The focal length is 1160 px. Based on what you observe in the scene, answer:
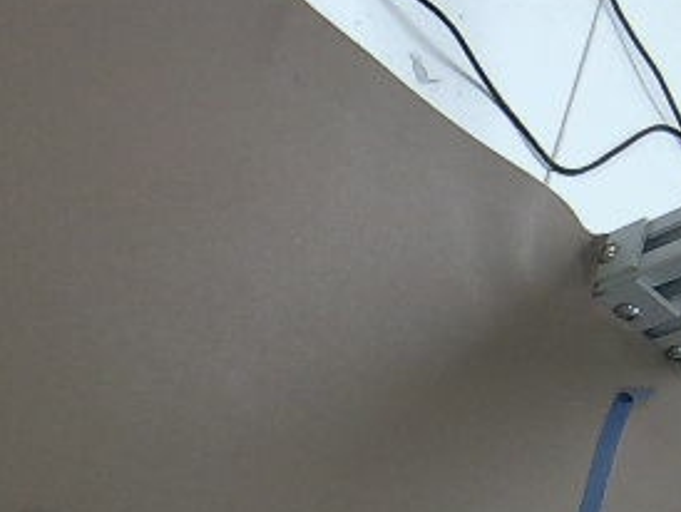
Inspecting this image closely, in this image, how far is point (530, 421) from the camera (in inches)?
17.81

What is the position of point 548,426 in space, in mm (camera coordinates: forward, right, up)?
(457, 81, -67)

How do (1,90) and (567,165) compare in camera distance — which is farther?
(567,165)

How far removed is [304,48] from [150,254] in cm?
11.5

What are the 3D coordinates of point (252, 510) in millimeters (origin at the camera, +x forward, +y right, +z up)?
(365, -28, -82)

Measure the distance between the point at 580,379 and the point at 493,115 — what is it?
226 millimetres

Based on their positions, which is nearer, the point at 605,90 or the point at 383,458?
the point at 383,458

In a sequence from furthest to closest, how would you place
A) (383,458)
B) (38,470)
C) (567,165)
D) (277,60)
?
(567,165) → (277,60) → (383,458) → (38,470)

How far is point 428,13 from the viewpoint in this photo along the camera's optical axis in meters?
0.659

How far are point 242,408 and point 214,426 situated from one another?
0.013 metres

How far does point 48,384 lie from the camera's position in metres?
0.338

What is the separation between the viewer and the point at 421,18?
25.79 inches

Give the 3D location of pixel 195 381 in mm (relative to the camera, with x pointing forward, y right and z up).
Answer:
(369, -47, -40)

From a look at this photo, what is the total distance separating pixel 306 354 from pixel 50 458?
10.4 centimetres

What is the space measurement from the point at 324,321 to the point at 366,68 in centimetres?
11.0

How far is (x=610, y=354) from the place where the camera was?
491 millimetres

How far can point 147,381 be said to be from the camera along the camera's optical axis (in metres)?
0.359

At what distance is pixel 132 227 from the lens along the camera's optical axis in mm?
375

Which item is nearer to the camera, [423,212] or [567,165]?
[423,212]

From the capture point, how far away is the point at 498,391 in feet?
1.469

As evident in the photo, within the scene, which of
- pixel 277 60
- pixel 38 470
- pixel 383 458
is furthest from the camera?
pixel 277 60

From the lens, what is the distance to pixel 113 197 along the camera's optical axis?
1.228 ft
